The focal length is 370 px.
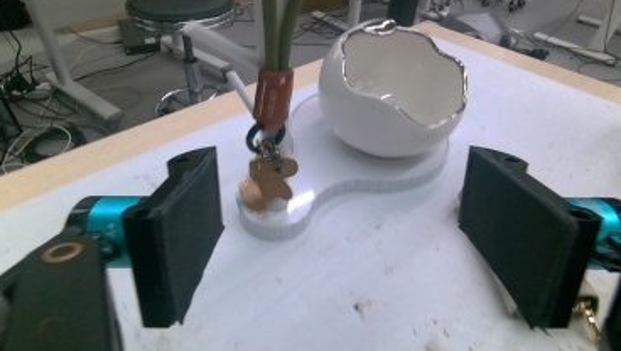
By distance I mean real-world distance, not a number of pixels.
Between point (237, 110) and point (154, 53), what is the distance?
176.2 centimetres

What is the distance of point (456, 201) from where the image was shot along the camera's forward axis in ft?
1.079

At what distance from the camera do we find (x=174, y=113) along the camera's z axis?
44.3 cm

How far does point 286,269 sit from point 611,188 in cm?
33.3

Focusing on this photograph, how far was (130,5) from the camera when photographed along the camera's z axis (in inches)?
39.78

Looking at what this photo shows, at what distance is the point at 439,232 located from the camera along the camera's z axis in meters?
0.301

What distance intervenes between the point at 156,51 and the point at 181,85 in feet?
1.317

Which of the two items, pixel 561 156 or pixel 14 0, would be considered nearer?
pixel 561 156

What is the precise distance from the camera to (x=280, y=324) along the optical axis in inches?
9.25

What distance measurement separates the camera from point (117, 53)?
6.251 feet

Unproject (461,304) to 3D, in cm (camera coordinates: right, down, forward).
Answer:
(10.4, 8.9, 25.3)

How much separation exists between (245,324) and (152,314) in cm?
17.2

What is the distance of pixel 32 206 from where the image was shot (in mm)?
295

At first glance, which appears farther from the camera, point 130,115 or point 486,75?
point 130,115

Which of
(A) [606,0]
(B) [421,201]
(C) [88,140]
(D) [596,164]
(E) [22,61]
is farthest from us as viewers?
(A) [606,0]

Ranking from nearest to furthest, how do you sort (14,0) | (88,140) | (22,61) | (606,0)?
(88,140) → (22,61) → (14,0) → (606,0)

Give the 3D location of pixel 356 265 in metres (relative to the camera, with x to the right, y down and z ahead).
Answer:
(0.034, 0.066, 0.272)

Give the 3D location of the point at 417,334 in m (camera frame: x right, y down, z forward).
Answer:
(0.068, 0.102, 0.235)

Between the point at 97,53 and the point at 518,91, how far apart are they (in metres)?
2.047

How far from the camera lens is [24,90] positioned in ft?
5.090

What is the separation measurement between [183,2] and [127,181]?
0.907m

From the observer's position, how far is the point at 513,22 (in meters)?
2.276

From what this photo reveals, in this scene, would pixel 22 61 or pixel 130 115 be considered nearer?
pixel 130 115
